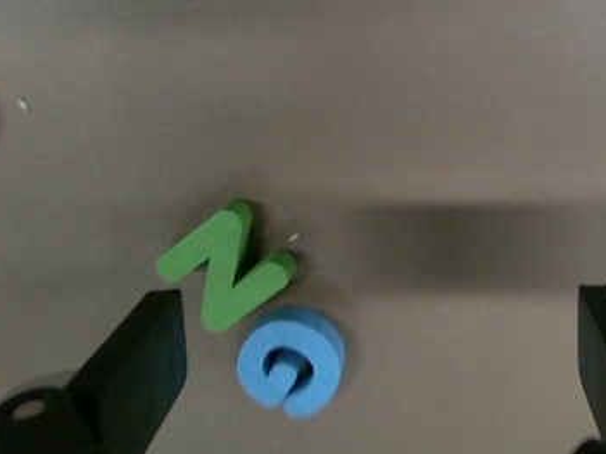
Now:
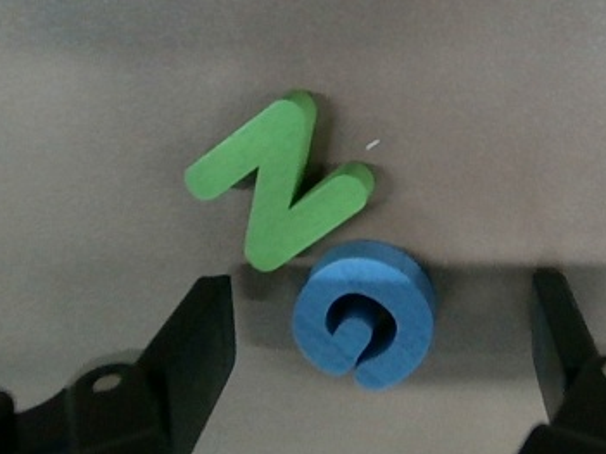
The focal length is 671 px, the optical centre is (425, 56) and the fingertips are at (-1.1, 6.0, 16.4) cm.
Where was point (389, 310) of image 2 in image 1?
[308, 358]
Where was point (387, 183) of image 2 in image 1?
[307, 264]
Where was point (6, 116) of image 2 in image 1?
[21, 219]
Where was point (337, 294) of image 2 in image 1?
[269, 347]
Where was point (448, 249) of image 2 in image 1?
[352, 311]
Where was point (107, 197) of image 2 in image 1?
[99, 277]
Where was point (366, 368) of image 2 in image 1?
[293, 400]
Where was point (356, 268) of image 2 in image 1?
[282, 328]
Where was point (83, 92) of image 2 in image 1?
[80, 200]
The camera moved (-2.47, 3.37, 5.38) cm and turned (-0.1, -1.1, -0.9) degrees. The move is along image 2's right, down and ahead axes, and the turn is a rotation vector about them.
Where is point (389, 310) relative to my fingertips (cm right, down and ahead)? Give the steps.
Match in image 1: (308, 358)
Lens distortion: small
Corrected for the turn = (308, 358) rotated by (0.1, 1.1, 0.9) degrees = (317, 354)
Parallax in x = 317 - 389 = -72 px
Pixels from centre = 317 - 425 = -108 px
Depth = (focal length × move right - pixels from centre × move ahead) / parallax = (671 × (-2.47) - (-108) × 5.38) / (-72) = (-1657.37 - (-581.04)) / (-72) = -1076.33 / (-72) = 14.9 cm
Right of the camera = (x - centre x) × depth / focal length = (389 - 425) × 14.9 / 671 = -0.8 cm
Down from the camera = (y - centre y) × depth / focal length = (310 - 56) × 14.9 / 671 = 5.6 cm
Offset = (right, down, depth) - fingertips = (-0.8, 5.6, 14.9) - (-1.1, 6.0, 16.4) = (0.3, -0.4, -1.5) cm
Between the fingers? yes
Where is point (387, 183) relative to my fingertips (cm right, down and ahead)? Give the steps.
Match in image 1: (307, 264)
Lens distortion: small
Corrected for the turn = (307, 264) rotated by (0.1, 1.1, 0.9) degrees = (317, 260)
Parallax in y = 260 - 183 = 77 px
Pixels from centre = 260 - 56 = 204 px
Depth = (focal length × move down - pixels from centre × move ahead) / parallax = (671 × 3.37 - 204 × 5.38) / 77 = (2261.27 - 1097.52) / 77 = 1163.75 / 77 = 15.1 cm
Right of the camera = (x - centre x) × depth / focal length = (387 - 425) × 15.1 / 671 = -0.9 cm
Down from the camera = (y - centre y) × depth / focal length = (183 - 56) × 15.1 / 671 = 2.9 cm
Offset = (right, down, depth) - fingertips = (-0.9, 2.9, 15.1) - (-1.1, 6.0, 16.4) = (0.2, -3.1, -1.3) cm
Between the fingers? no
